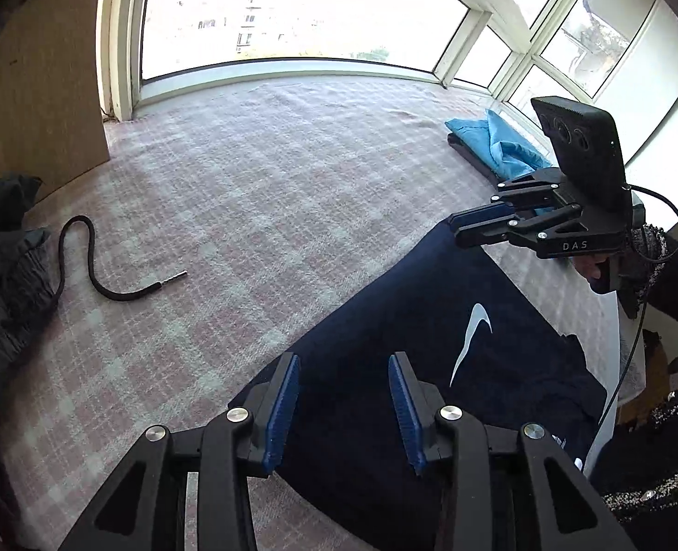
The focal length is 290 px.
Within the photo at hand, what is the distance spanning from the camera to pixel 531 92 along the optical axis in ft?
2.981

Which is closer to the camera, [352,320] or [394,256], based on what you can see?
[352,320]

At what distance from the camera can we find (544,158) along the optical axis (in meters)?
0.410

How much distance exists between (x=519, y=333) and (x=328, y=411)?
18.4 cm

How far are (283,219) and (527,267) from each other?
29.9 centimetres

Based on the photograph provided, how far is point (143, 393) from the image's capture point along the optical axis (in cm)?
12.4

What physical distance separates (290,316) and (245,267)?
0.153 feet

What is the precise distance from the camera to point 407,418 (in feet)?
0.262

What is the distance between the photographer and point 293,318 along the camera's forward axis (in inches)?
7.09

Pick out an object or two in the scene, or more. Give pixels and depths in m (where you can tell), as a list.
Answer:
- black cord (91, 267)
- navy shirt (419, 321): 0.181 m
- pink plaid cloth (267, 193): 0.230 m

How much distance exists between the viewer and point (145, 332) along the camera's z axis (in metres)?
0.142

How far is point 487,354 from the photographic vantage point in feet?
0.627

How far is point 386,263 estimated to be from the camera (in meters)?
0.230

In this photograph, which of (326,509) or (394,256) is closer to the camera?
(326,509)

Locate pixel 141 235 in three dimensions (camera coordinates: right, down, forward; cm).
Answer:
(-14.5, -3.1, 17.2)

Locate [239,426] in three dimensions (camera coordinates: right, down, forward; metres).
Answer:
(-0.029, 0.043, 0.070)

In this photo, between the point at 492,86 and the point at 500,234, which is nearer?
the point at 500,234

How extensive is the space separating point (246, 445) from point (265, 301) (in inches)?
4.71
